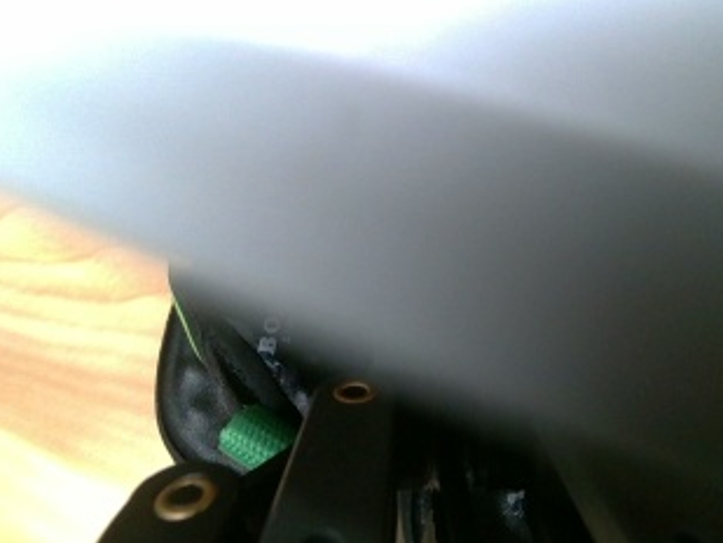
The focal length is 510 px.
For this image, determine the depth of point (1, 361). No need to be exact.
In camera coordinates, point (1, 361) has a depth of 22 centimeters.

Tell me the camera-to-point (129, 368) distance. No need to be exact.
Point (129, 368) lies at roughly 21 centimeters from the camera.

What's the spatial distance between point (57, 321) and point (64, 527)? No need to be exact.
The real-world distance between point (57, 321) and point (64, 527) is approximately 8 centimeters.

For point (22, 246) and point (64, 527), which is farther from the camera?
Measured from the camera, the farther of point (22, 246) and point (64, 527) is point (22, 246).

